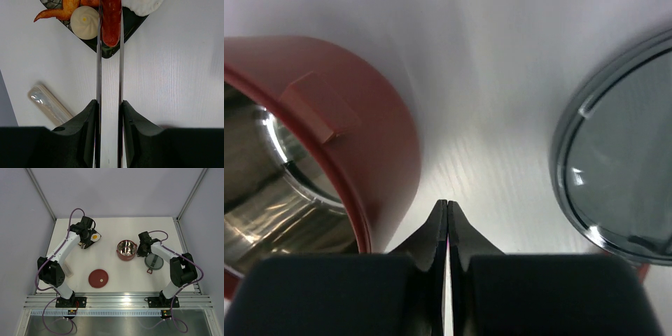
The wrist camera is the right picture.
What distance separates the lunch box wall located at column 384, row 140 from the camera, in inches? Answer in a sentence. The range from the camera to the lunch box wall located at column 384, row 140 is 5.3 inches.
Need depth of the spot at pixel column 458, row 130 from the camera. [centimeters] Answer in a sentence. The camera is separated from the spot at pixel column 458, row 130 by 17.9 centimeters.
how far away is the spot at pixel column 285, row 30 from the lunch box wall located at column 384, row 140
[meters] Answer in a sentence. Measured point to point, the lunch box wall located at column 384, row 140 and the spot at pixel column 285, row 30 are 0.111 meters apart.
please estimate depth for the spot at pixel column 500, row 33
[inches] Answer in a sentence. Relative to the camera, the spot at pixel column 500, row 33 sits at a depth of 5.8 inches.
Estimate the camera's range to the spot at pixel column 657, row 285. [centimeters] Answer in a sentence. The spot at pixel column 657, row 285 lies at roughly 19.9 centimeters from the camera.
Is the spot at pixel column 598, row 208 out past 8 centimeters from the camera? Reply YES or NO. YES
